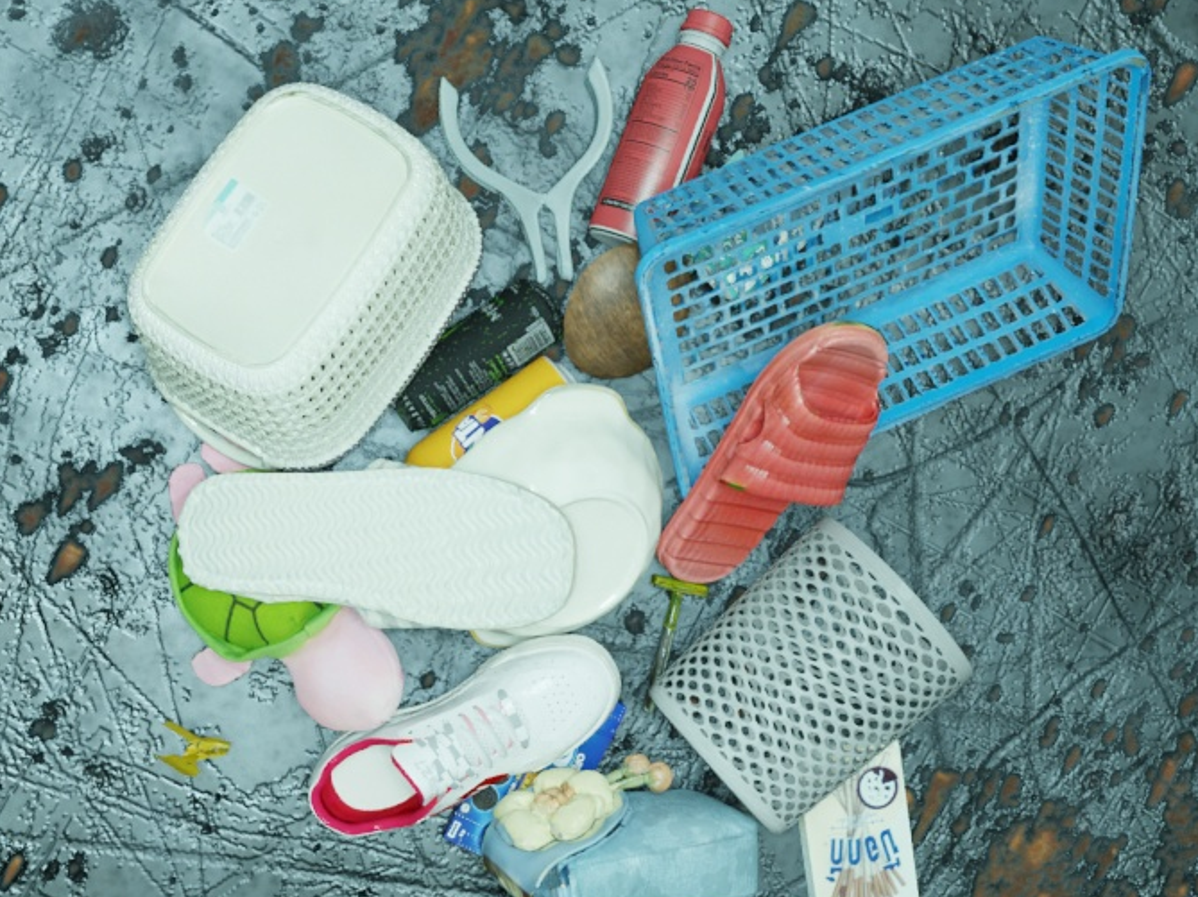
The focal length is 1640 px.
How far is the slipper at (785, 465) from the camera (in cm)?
115.6
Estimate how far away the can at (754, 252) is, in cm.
120.5
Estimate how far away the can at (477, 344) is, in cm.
118.5
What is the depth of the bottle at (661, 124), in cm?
118.7
